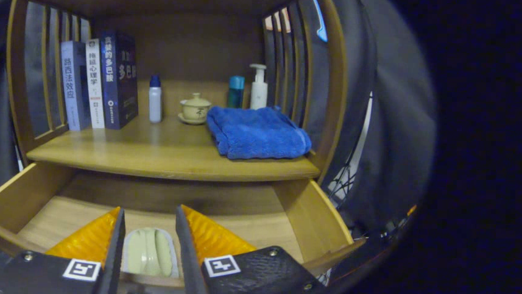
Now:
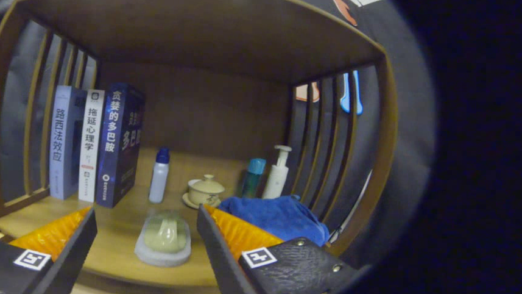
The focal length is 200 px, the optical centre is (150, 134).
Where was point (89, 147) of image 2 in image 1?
[94, 82]
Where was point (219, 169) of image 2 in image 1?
[207, 90]
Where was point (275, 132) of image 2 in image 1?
[252, 55]
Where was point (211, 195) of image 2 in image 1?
[199, 108]
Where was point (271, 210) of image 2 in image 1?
[252, 116]
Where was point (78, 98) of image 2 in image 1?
[79, 49]
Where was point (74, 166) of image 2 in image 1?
[85, 101]
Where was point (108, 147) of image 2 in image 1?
[108, 78]
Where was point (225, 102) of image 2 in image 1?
[202, 36]
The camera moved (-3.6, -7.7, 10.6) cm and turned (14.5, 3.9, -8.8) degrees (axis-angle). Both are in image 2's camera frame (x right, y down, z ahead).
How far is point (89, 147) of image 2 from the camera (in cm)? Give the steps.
In image 1: (94, 82)
Lens distortion: too large to triangulate
Estimated depth: about 37.1 cm
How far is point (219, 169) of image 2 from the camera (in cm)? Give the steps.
In image 1: (207, 90)
Lens distortion: too large to triangulate
Estimated depth: about 49.8 cm
